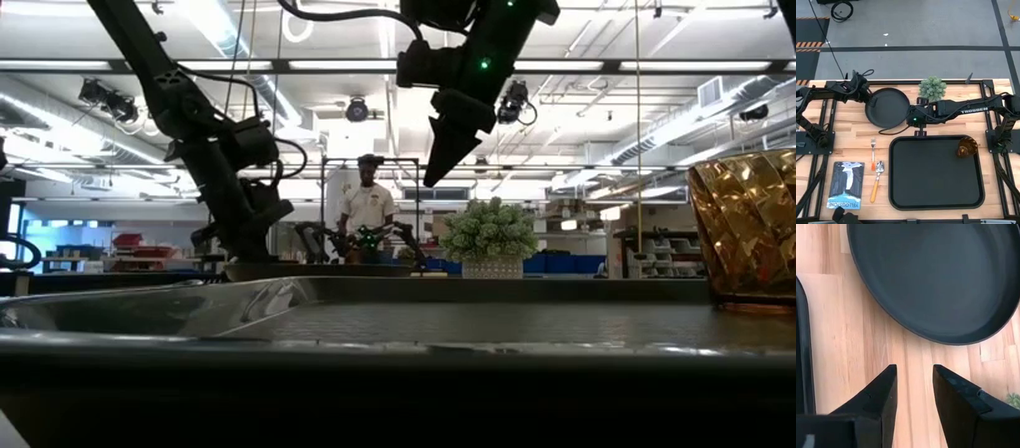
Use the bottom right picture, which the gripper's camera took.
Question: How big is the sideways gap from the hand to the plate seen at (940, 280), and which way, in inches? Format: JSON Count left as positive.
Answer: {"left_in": -1.8}

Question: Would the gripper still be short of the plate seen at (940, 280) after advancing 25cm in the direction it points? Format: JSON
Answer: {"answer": false}

